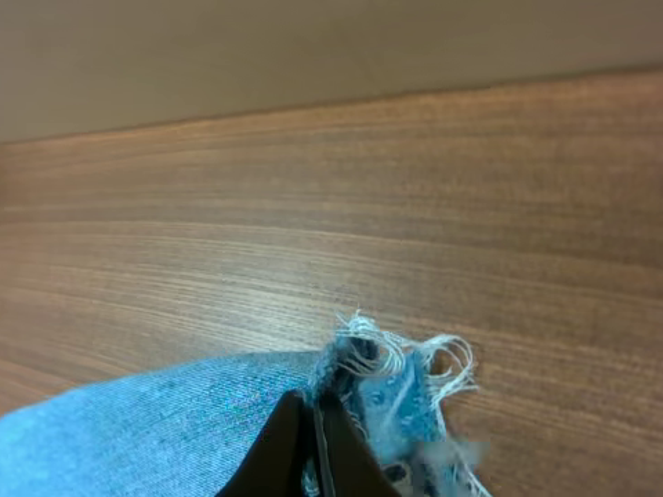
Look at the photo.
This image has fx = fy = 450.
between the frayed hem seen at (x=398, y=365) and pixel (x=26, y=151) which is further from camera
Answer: Pixel (x=26, y=151) is deeper.
